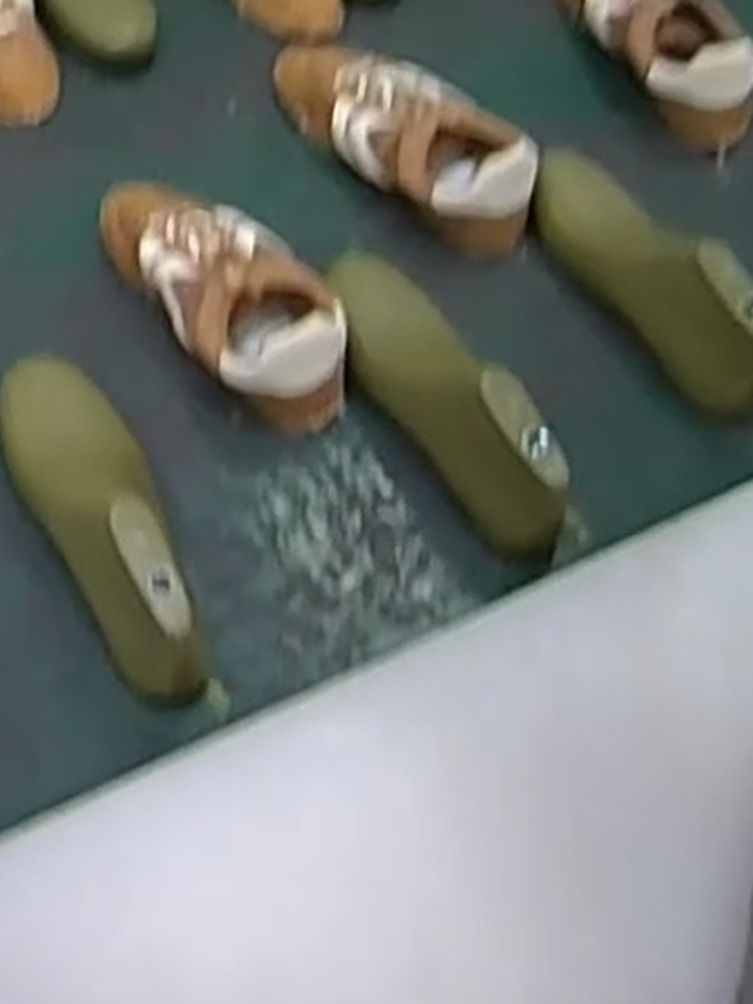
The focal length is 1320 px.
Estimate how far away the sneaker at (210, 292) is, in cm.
92.0
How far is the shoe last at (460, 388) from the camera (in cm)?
86.3
